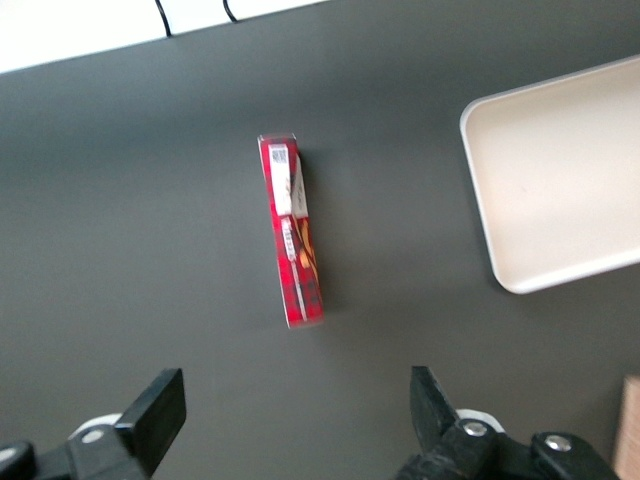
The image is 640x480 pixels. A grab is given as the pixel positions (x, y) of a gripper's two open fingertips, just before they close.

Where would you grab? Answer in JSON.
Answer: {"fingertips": [[267, 234], [309, 227]]}

